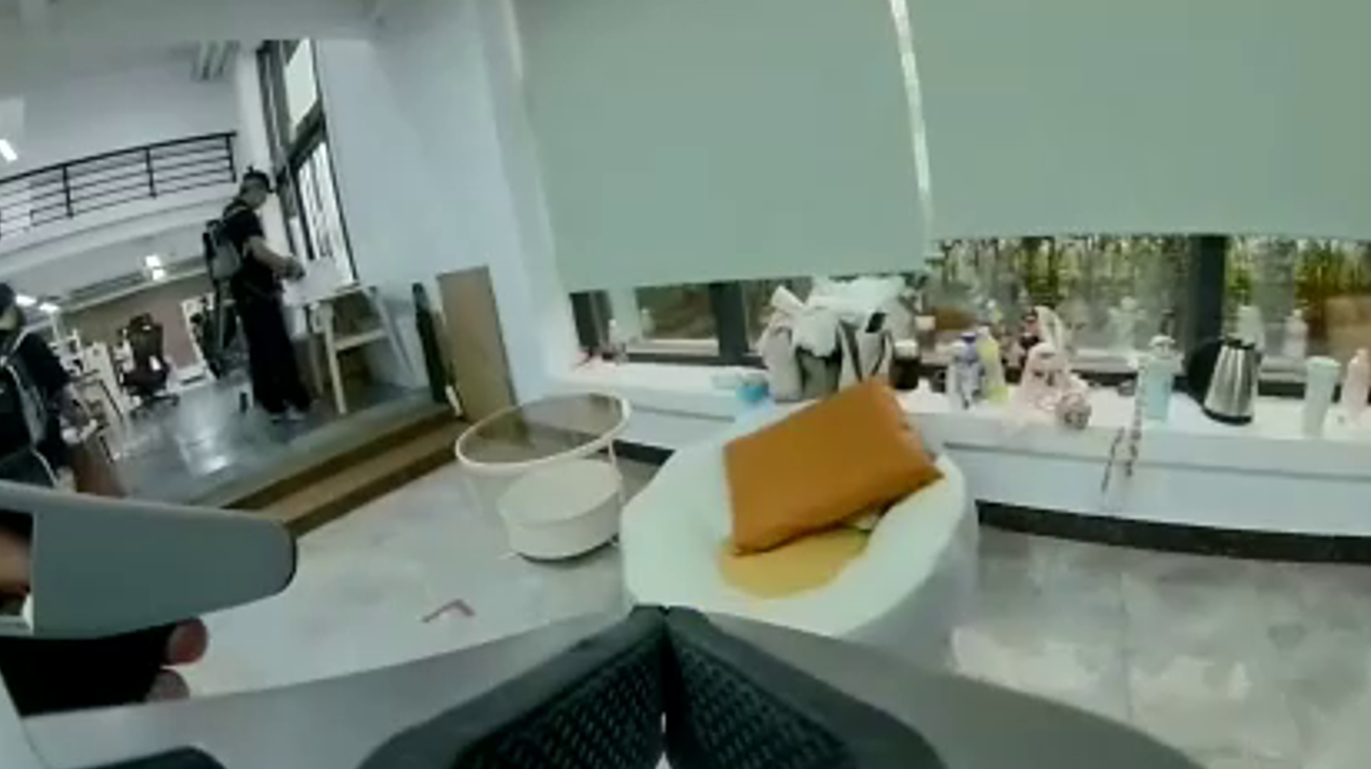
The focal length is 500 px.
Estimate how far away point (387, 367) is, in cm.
355.1
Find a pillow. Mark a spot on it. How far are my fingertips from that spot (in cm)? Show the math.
Where the fingertips would meet: at (634, 599), depth ~ 10.7 cm
Pillow: at (830, 461), depth ~ 122.8 cm
Forward = object depth - fingertip depth = 122.8 - 10.7 = 112.1 cm
Right of the fingertips ~ 42.6 cm
Down from the fingertips ~ 19.3 cm
Distance = sqrt(forward**2 + right**2 + down**2) = sqrt(112.1**2 + 42.6**2 + 19.3**2) = 121.5 cm
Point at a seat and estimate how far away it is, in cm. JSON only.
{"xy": [906, 547], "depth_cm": 96.7}
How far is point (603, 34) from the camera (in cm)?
194.1
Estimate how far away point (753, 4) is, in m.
1.522
